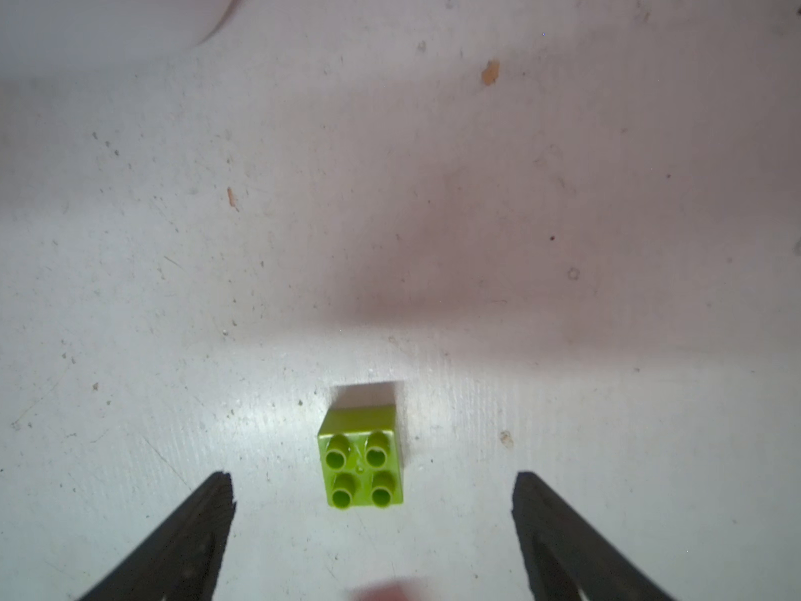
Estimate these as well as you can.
How far does the hand need to go straight ahead to be even with the small lime green brick at (355, 436) in cm? Digits only.

3.5

What lateral offset separates the small lime green brick at (355, 436) from the gripper's fingertips in cm? Digits only. Positive means right.

-0.4

